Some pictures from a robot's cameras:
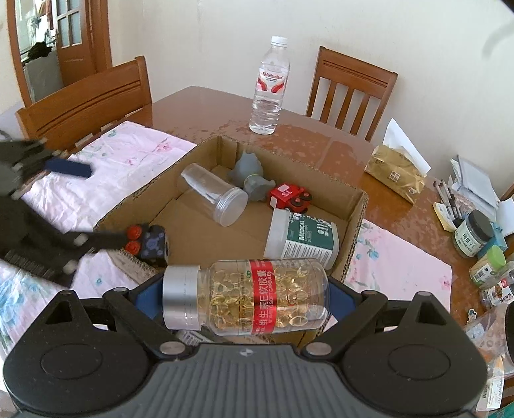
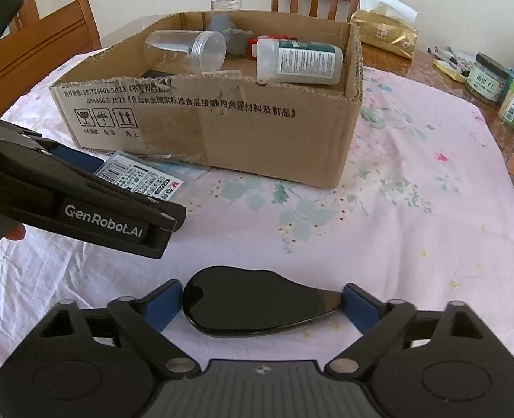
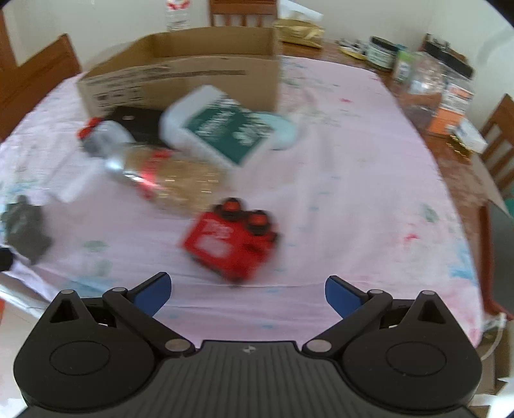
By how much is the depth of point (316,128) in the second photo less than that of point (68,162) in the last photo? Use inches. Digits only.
2.9

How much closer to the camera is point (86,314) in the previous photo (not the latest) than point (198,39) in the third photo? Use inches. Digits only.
11.0

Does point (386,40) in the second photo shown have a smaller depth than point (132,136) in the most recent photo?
Nope

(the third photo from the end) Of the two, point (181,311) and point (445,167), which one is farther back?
point (445,167)

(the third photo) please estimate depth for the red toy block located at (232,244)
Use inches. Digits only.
5.7

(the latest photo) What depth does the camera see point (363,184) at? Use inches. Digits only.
8.3

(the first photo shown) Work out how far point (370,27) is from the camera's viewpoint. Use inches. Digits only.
32.1

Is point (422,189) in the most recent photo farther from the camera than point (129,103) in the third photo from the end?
Nope

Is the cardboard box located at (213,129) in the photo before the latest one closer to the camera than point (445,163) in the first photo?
Yep

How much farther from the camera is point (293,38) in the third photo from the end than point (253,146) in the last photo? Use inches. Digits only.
32.9

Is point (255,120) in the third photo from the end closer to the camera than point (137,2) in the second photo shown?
Yep

